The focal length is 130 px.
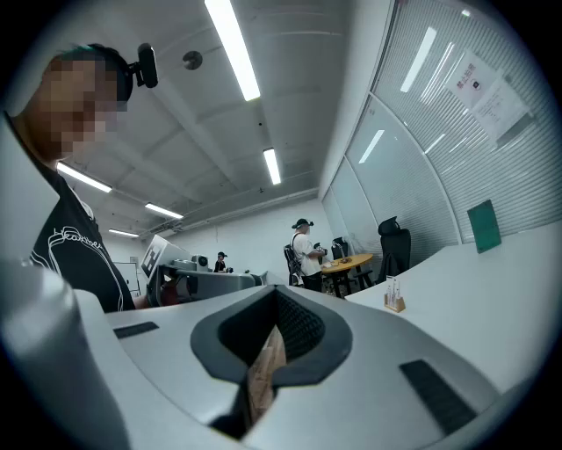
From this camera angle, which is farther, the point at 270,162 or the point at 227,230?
the point at 227,230

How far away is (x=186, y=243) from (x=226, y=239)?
6.177ft

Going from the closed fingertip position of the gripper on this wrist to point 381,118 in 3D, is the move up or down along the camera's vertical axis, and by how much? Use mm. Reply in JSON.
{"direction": "up", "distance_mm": 1134}

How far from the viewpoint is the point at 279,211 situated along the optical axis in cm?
441.8

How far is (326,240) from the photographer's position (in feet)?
13.013

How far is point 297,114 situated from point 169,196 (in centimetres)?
452.2

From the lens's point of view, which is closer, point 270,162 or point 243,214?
point 270,162

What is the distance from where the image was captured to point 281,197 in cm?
395.2

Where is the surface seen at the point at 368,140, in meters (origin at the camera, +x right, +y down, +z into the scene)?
(1.114, -1.019, 1.324)

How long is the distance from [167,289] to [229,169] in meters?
3.911

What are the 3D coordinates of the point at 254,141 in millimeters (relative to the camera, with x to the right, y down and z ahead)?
(-599, -1899, 2861)

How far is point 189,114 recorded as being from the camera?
5.804 ft

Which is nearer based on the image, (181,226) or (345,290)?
(345,290)

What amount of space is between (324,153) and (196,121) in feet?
9.057

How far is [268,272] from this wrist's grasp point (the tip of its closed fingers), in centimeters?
422.3

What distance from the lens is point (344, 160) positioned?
6.808 feet

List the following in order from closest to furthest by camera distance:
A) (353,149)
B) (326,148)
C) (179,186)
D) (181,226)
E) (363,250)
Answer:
(353,149) < (363,250) < (326,148) < (179,186) < (181,226)

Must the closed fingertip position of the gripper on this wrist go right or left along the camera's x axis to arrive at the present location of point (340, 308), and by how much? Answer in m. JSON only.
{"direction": "right", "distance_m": 0.043}

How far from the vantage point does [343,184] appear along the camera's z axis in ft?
7.869

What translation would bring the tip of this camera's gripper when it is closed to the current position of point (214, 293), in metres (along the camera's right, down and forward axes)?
(-0.059, 0.020, 0.012)

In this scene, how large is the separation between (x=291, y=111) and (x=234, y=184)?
9.164ft

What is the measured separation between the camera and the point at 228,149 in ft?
9.399

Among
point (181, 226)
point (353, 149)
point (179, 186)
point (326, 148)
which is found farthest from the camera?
point (181, 226)

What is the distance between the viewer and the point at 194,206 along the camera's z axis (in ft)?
15.261

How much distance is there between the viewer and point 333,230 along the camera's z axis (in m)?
3.800

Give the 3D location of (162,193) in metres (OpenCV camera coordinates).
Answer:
(-3.818, -0.903, 3.442)

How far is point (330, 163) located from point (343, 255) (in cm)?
187.5
